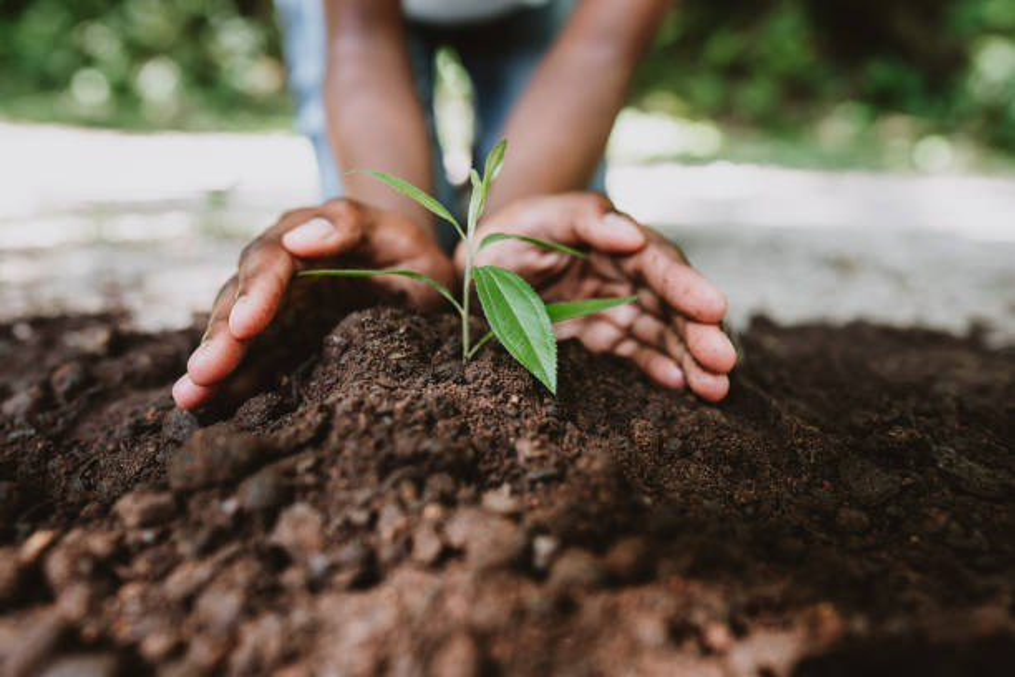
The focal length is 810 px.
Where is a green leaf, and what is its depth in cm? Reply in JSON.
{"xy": [383, 272], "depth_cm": 36.3}
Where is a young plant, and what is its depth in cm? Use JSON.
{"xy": [493, 284], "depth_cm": 37.5}
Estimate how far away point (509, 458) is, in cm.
33.3
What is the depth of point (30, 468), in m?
0.384
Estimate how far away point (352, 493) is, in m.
0.309
